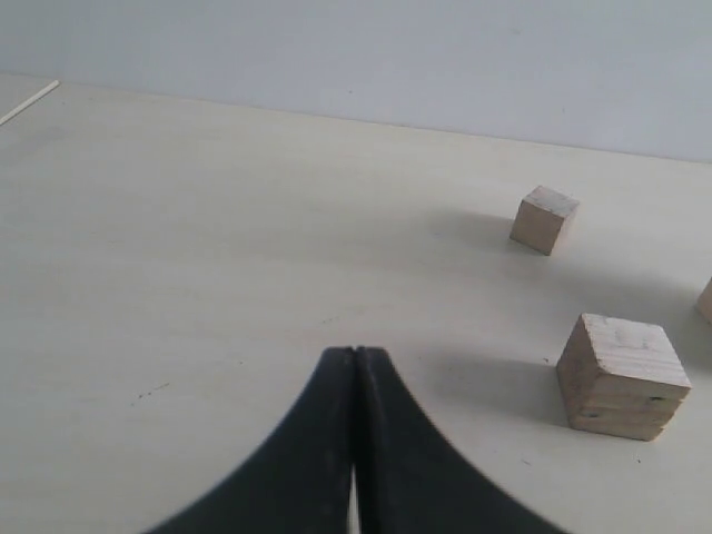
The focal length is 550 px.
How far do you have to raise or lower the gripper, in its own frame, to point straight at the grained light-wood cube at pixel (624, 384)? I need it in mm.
Down: 108 mm.
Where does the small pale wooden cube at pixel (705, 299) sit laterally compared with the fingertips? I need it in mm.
Right: 273 mm.
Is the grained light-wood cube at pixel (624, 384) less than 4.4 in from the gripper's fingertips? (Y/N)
N.
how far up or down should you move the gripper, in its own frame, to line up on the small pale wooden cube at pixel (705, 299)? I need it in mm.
Down: 122 mm.
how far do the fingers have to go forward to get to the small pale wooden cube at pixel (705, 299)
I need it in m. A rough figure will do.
Around 0.29 m.
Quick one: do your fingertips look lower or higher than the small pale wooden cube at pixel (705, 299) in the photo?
Lower.
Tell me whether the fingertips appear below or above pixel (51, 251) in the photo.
Below.
